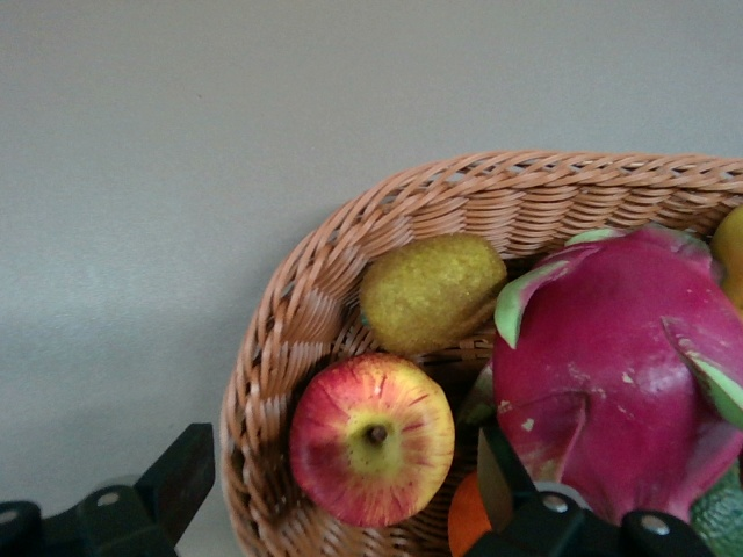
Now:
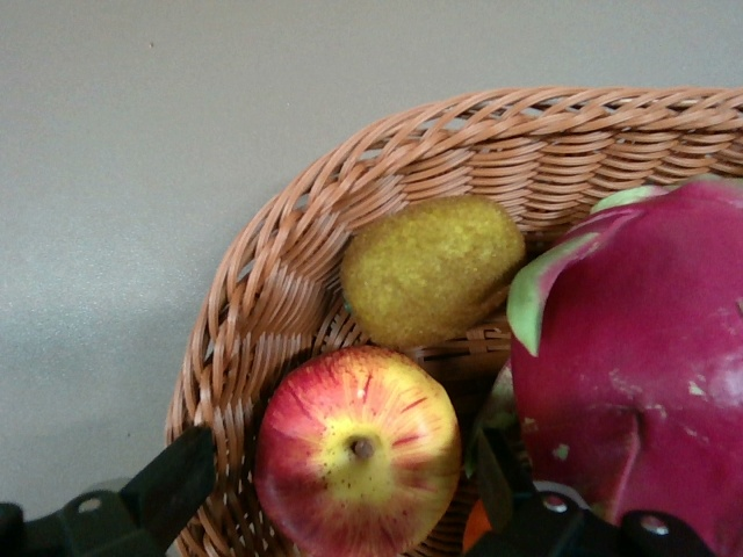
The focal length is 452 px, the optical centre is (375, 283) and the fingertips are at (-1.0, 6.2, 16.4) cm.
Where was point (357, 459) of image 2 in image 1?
[374, 441]
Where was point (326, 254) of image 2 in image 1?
[348, 278]
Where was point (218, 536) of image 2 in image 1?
[261, 501]
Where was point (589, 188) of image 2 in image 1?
[560, 226]
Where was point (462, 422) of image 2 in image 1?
[454, 413]
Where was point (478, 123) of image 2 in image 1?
[473, 178]
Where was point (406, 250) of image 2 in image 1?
[414, 277]
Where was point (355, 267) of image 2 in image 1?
[373, 290]
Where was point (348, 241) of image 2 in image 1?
[365, 268]
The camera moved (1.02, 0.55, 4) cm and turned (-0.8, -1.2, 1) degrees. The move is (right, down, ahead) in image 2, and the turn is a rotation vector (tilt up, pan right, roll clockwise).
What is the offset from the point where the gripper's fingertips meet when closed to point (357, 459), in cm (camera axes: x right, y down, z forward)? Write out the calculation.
In image 1: (374, 441)
Lens distortion: small
With the camera's turn undone = (374, 441) rotated by (0.8, 1.2, -1) degrees = (386, 434)
Parallax in x = 386 - 357 = 29 px
Pixels from centre = 386 - 375 = 11 px
Depth = (focal length × move right - pixels from centre × move ahead) / parallax = (452 × 1.02 - 11 × 4) / 29 = (461.04 - 44) / 29 = 417.04 / 29 = 14.4 cm
Right of the camera = (x - centre x) × depth / focal length = (357 - 375) × 14.4 / 452 = -0.6 cm
Down from the camera = (y - centre y) × depth / focal length = (459 - 283) × 14.4 / 452 = 5.6 cm
From the fingertips = (right, down, depth) - fingertips = (-0.6, 5.6, 14.4) - (-1.0, 6.2, 16.4) = (0.4, -0.6, -2.0) cm
Between the fingers? yes
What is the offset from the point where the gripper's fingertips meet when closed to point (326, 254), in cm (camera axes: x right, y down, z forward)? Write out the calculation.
In image 1: (348, 278)
Lens distortion: small
With the camera's turn undone = (348, 278) rotated by (0.8, 1.2, -1) degrees = (357, 272)
Parallax in x = 357 - 326 = 31 px
Pixels from centre = 357 - 375 = -18 px
Depth = (focal length × move right - pixels from centre × move ahead) / parallax = (452 × 1.02 - (-18) × 4) / 31 = (461.04 - (-72)) / 31 = 533.04 / 31 = 17.2 cm
Right of the camera = (x - centre x) × depth / focal length = (326 - 375) × 17.2 / 452 = -1.9 cm
Down from the camera = (y - centre y) × depth / focal length = (254 - 283) × 17.2 / 452 = -1.1 cm
From the fingertips = (right, down, depth) - fingertips = (-1.9, -1.1, 17.2) - (-1.0, 6.2, 16.4) = (-0.9, -7.3, 0.8) cm
Between the fingers? no
